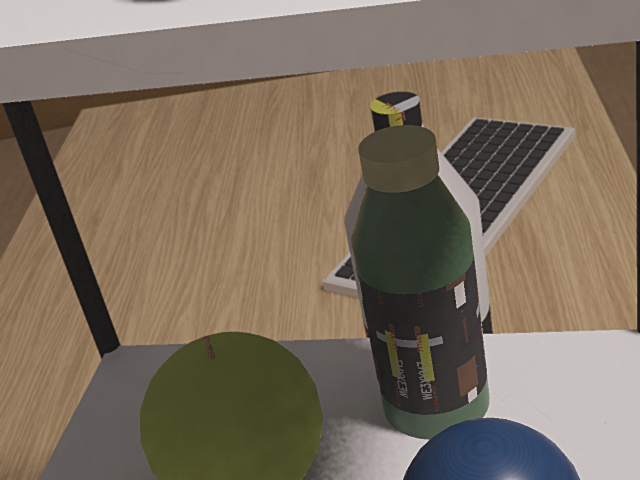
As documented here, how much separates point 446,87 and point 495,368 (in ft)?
2.986

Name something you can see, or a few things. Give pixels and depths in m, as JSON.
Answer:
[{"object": "bottle", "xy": [418, 286], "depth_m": 0.382}]

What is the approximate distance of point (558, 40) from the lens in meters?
0.185

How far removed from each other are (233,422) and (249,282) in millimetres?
647

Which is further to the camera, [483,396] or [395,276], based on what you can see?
[483,396]

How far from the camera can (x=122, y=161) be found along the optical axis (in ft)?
4.300

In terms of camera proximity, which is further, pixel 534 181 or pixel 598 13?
pixel 534 181

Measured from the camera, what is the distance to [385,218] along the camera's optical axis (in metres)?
0.377

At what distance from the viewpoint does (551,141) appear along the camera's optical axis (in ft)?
3.661

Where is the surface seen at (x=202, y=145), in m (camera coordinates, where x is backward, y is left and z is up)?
(-1.308, 0.157, 0.126)

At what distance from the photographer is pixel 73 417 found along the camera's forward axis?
48.3 cm

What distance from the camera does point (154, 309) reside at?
1.006 m

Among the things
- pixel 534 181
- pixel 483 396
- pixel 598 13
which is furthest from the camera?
pixel 534 181

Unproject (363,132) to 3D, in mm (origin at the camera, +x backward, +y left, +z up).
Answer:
(-1256, -56, 138)

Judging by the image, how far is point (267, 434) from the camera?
0.375 m

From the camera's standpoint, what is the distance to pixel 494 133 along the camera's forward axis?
116.1 centimetres

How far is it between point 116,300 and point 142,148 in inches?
14.03
